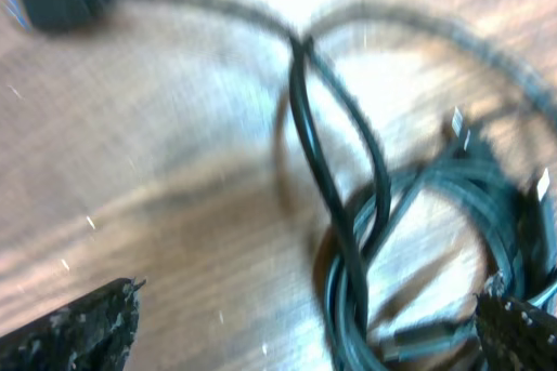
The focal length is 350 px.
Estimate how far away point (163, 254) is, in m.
0.144
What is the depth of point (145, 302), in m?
0.144
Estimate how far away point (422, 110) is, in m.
0.152
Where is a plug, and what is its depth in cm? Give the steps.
Pixel: (54, 8)
Edges: (7, 7), (106, 7)
Size in the image = 106 - 7 = 99 px
Actual size ≈ 3.7 cm
Depth = focal length * actual size / size in the image = 350 * 3.7 / 99 = 13.1 cm
